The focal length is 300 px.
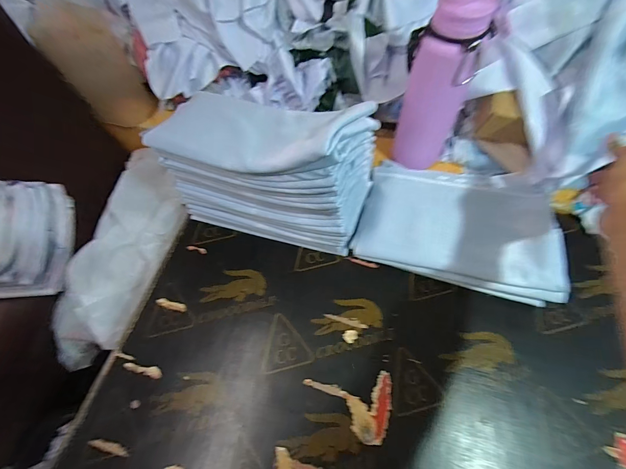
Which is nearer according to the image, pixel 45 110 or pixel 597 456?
pixel 597 456

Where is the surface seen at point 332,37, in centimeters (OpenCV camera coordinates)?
(3.3, -33.9, 51.9)

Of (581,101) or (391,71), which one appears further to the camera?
(391,71)

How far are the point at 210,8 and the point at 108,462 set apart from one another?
719mm

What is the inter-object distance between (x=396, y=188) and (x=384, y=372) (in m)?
0.310

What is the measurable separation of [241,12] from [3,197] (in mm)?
563

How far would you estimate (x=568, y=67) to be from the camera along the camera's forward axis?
1.422 ft

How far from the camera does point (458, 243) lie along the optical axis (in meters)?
0.496

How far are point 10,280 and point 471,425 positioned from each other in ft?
2.587

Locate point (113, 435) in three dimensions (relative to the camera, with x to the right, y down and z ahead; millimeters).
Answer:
(-276, 278, 417)

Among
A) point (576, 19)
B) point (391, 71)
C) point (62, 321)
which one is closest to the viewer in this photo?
point (576, 19)

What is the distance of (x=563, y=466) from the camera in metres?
0.387

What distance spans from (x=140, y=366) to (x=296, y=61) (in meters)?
0.612

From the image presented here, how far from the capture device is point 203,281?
1.686 ft

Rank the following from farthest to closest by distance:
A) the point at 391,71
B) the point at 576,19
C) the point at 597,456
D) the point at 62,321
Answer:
the point at 62,321 → the point at 391,71 → the point at 576,19 → the point at 597,456

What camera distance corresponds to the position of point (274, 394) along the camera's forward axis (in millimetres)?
435

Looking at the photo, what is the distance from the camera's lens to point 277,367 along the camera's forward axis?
44.9 cm

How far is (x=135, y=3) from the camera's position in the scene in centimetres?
57.2

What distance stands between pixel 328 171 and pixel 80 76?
2.054ft

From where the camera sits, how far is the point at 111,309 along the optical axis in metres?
0.582

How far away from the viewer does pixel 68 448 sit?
41.1 cm

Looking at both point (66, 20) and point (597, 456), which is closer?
point (597, 456)

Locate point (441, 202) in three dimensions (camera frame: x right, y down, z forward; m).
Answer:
(0.227, -0.056, 0.530)
